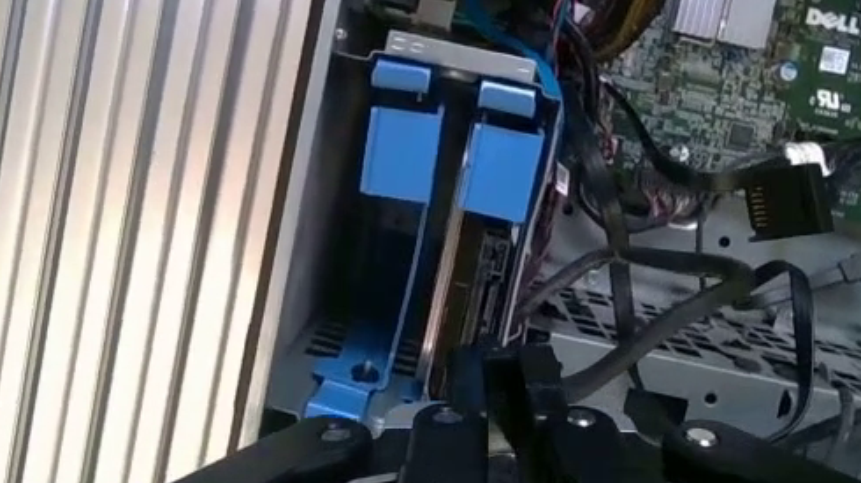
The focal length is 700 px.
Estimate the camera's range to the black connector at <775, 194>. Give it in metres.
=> Roughly 0.14 m
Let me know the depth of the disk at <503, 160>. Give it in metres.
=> Roughly 0.20 m
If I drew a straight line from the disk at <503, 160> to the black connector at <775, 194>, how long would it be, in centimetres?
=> Roughly 8 cm
